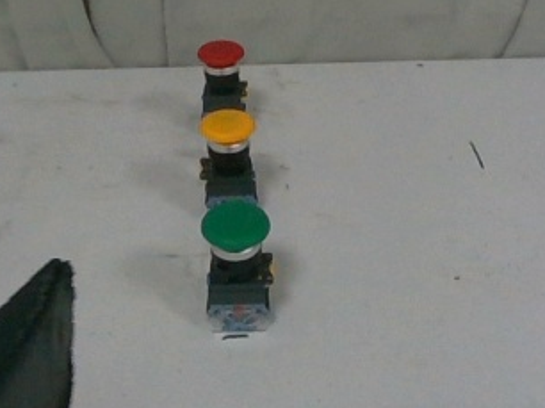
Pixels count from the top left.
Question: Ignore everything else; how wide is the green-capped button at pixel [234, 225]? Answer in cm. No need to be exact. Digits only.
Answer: 4

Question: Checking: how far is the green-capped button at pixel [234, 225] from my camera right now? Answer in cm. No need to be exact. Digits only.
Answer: 39

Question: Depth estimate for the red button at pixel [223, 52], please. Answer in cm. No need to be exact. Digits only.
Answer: 58

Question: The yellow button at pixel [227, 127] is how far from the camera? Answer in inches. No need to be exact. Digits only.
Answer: 19

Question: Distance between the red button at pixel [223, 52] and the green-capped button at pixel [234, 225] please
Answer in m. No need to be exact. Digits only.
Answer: 0.22

